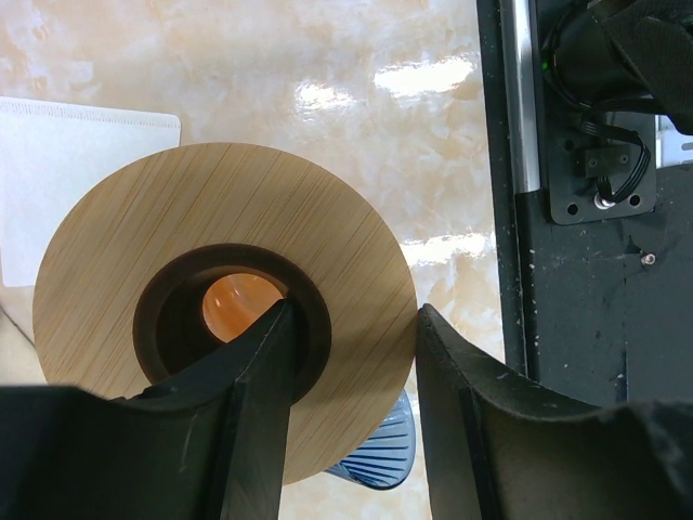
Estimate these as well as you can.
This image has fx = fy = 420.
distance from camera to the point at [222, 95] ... 25.8 centimetres
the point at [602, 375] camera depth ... 29.4 centimetres
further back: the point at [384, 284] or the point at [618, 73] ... the point at [618, 73]
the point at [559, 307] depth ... 28.6 centimetres
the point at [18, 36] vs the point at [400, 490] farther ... the point at [400, 490]
